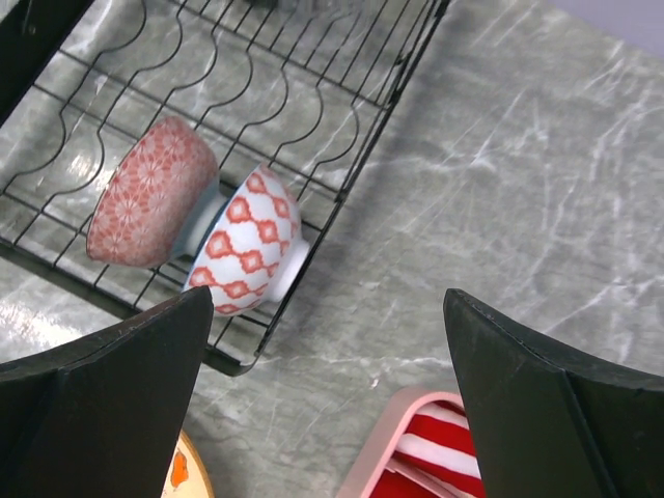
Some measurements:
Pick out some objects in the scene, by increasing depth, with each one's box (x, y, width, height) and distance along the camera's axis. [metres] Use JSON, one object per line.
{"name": "white red patterned bowl", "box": [184, 165, 125, 151], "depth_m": 0.244}
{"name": "white red patterned bowl", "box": [86, 117, 132, 151], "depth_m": 0.244}
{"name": "pink plastic container", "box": [337, 387, 148, 111], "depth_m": 0.267}
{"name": "red white striped cloth", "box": [372, 402, 114, 96], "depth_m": 0.287}
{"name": "black wire dish rack", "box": [0, 0, 449, 376], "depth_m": 0.369}

